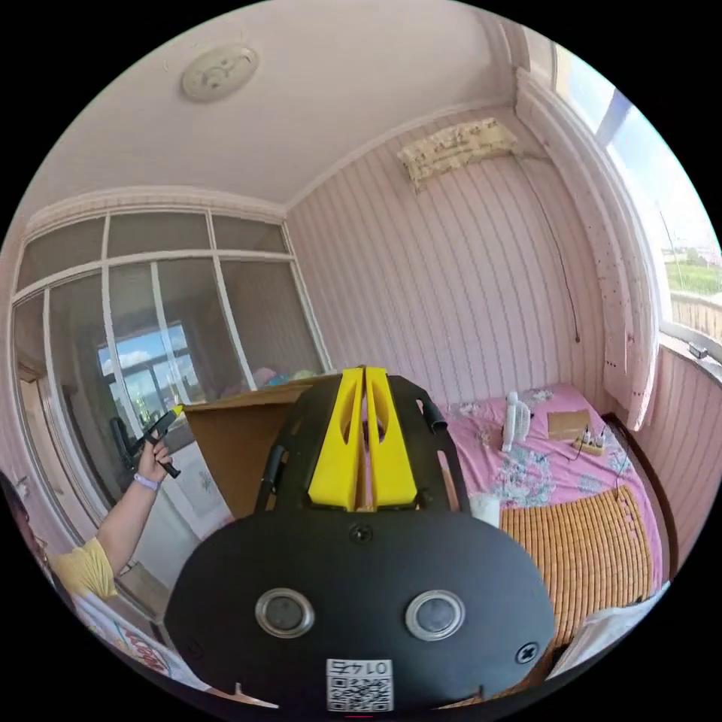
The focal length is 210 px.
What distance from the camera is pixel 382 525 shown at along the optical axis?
0.046 metres

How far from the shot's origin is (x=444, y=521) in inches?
1.77
